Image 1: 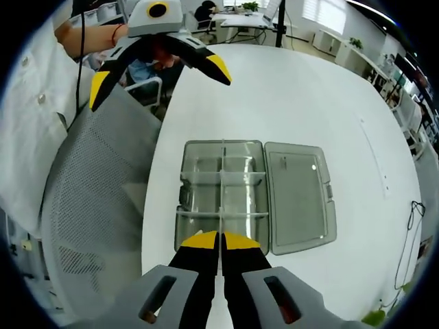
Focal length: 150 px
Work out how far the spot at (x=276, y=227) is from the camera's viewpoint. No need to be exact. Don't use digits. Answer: one hundred seventy millimetres
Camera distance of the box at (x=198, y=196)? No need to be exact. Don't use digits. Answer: two hundred twenty-four millimetres
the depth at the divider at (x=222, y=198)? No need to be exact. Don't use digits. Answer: two hundred eighteen millimetres
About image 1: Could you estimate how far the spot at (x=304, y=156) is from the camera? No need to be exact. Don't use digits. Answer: two hundred thirteen millimetres
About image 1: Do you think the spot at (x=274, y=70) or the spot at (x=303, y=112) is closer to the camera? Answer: the spot at (x=303, y=112)
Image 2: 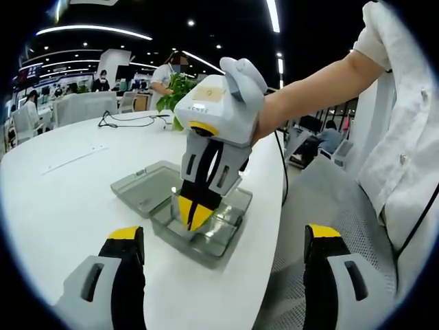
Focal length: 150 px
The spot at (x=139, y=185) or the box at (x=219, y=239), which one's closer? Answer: the box at (x=219, y=239)
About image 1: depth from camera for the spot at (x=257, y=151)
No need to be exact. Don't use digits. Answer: two hundred seventeen millimetres
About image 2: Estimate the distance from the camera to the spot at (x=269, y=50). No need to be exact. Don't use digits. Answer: two thousand nine hundred eighty-three millimetres
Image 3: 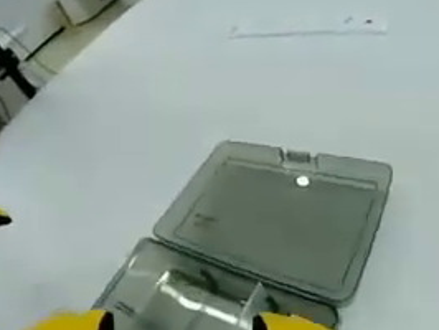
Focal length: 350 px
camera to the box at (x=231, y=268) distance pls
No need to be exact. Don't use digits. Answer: two hundred twenty-nine millimetres
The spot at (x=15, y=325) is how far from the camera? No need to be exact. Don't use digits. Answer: two hundred ninety-nine millimetres
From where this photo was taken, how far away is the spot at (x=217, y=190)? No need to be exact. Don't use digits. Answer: three hundred one millimetres
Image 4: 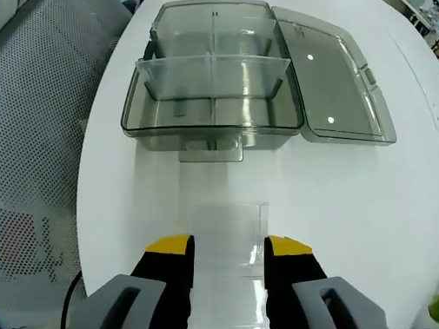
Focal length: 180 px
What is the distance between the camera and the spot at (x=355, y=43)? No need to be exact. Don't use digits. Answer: one hundred forty-four millimetres
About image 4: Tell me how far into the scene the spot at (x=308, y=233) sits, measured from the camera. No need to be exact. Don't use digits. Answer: one hundred thirty millimetres
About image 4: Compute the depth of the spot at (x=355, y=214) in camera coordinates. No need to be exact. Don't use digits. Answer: one hundred thirty-one millimetres
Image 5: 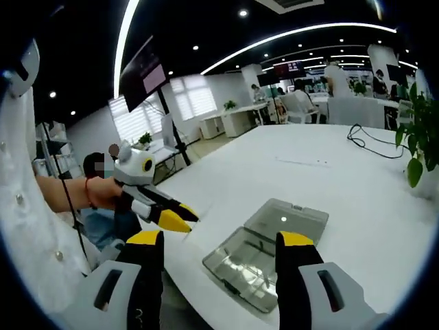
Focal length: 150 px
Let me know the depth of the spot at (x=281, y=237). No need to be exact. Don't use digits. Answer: one hundred twenty-three millimetres
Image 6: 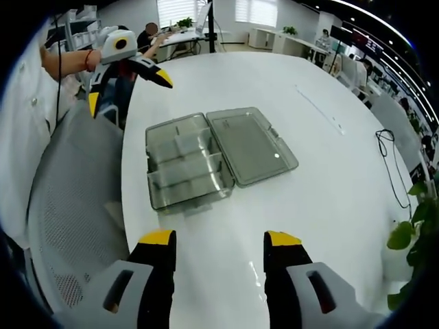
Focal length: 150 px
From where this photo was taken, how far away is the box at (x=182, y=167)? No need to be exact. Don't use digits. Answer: two hundred twelve millimetres
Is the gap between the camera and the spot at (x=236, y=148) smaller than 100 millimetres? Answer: no
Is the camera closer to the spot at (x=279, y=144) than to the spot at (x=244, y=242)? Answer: no
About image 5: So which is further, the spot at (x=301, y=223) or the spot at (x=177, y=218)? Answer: the spot at (x=301, y=223)
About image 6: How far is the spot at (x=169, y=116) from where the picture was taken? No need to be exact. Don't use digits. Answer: three hundred twenty-seven millimetres
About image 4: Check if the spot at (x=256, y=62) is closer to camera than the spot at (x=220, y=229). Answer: yes
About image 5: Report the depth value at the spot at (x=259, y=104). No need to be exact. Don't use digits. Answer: three thousand eight hundred forty-nine millimetres
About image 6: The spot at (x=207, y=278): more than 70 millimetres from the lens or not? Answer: yes
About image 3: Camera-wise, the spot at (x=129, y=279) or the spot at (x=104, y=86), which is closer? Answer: the spot at (x=129, y=279)
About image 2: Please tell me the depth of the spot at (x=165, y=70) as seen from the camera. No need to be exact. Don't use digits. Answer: one thousand two hundred eighteen millimetres
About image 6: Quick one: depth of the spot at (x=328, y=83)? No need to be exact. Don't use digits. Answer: five hundred twenty-one millimetres
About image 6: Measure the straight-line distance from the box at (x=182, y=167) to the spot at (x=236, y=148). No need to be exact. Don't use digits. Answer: ninety-four millimetres
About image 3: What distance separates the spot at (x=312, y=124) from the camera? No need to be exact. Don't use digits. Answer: three hundred fifty millimetres
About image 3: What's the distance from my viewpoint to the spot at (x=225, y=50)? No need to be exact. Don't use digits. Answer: five hundred twenty-nine millimetres
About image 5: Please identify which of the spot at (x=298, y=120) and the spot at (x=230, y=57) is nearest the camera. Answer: the spot at (x=298, y=120)
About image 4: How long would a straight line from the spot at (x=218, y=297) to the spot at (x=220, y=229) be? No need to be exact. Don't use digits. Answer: fifty-nine millimetres
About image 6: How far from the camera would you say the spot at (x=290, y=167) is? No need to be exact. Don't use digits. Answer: two hundred eighteen millimetres
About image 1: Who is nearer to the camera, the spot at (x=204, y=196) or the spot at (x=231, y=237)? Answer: the spot at (x=231, y=237)
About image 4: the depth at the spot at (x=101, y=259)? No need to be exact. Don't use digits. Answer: one hundred twenty-five millimetres
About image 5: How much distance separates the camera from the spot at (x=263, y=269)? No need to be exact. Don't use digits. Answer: two hundred twenty millimetres
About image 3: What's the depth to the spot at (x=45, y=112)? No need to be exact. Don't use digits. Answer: six hundred fifty millimetres
